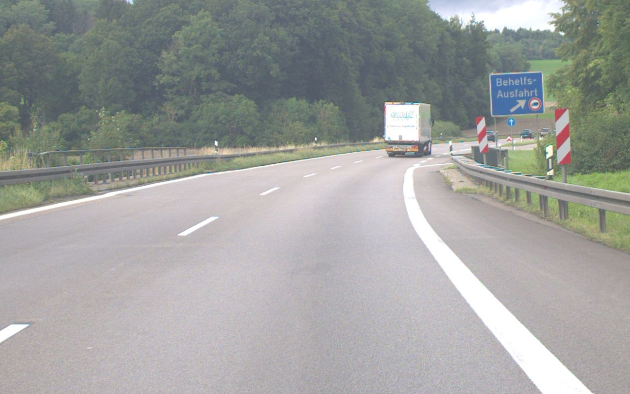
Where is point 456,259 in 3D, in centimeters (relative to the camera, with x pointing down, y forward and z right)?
(78, 2056, 179)

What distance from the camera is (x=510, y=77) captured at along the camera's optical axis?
75.9m

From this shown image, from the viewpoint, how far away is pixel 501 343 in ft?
40.0

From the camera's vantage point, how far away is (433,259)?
2061 centimetres

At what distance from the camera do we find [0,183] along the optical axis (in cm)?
3266

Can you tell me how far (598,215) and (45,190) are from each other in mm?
12132

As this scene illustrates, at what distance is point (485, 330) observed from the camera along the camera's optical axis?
13.0m

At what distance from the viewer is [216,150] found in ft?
239

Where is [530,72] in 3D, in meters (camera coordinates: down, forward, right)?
(-5.81, 75.74, 10.09)

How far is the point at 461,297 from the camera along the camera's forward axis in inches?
615

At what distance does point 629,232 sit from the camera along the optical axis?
25.0 m

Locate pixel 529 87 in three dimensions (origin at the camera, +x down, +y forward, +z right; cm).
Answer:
(-509, 7581, 1007)

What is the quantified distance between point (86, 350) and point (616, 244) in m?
13.4

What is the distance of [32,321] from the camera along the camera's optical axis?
43.6 ft
